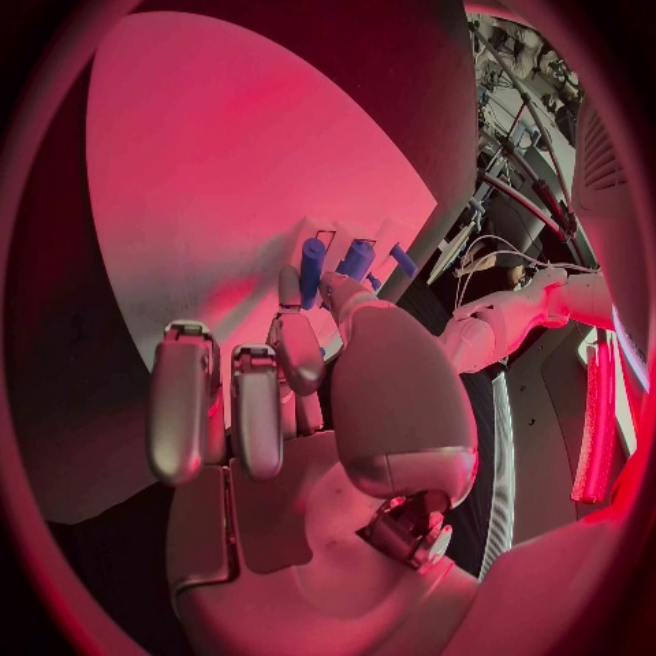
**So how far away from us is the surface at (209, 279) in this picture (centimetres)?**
Around 9.3 centimetres.

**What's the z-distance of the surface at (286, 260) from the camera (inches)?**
Around 5.1 inches.

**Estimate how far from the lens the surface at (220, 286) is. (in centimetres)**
Around 10.2 centimetres.

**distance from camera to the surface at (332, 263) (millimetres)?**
About 145 millimetres.

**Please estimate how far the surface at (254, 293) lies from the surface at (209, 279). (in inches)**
About 1.5 inches.

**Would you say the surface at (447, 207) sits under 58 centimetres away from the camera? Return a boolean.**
True

